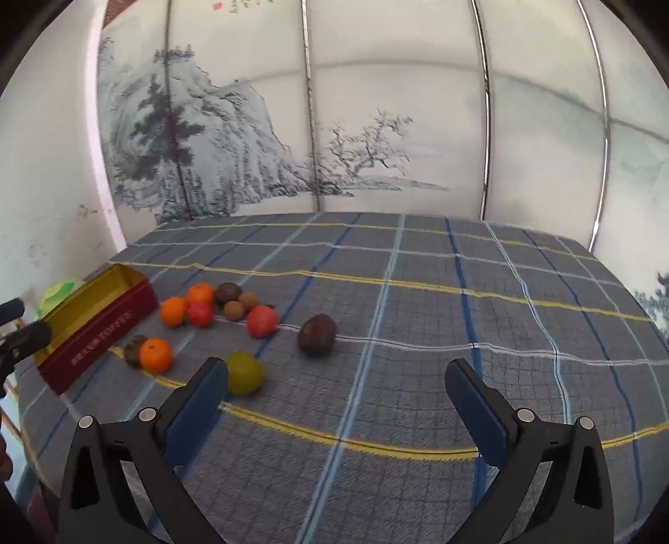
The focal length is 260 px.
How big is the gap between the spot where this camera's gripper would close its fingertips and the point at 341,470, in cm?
9.8

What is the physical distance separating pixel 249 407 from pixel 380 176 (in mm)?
667

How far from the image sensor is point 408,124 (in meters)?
0.586

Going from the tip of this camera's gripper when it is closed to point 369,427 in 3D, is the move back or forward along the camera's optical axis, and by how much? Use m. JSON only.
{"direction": "forward", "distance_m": 0.050}

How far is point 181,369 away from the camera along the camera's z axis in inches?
8.85

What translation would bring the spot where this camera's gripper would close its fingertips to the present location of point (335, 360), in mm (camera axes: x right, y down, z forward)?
(0, 38, 116)

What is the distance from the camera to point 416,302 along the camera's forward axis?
32.5cm

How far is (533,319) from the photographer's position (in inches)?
10.87

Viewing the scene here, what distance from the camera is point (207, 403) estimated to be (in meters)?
0.079

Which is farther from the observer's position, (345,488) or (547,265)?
(547,265)

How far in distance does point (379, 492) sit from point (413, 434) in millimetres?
56

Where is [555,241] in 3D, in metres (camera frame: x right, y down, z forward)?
(0.653, -0.124, 0.548)

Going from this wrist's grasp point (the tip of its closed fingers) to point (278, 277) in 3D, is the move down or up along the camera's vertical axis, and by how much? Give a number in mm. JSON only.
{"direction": "up", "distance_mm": 46}

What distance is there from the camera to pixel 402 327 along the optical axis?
0.935ft

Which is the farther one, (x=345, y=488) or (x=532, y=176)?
(x=532, y=176)

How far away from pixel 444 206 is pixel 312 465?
711mm

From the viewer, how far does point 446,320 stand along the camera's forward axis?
28.9 cm

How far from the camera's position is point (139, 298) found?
297 millimetres

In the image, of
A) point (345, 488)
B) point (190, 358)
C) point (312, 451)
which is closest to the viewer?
point (345, 488)

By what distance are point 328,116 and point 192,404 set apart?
758 mm

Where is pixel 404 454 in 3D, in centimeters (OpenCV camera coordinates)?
(5.1, 12.7, 15.6)

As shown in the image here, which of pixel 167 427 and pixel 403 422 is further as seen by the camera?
pixel 403 422

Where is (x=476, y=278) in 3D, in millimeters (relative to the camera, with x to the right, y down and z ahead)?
(229, -9, 376)

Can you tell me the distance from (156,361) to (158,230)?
65.2 cm

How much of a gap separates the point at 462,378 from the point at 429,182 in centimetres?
68.6

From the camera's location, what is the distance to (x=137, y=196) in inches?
31.56

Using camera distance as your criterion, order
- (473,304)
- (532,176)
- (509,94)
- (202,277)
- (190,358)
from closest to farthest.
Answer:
(190,358), (473,304), (202,277), (509,94), (532,176)
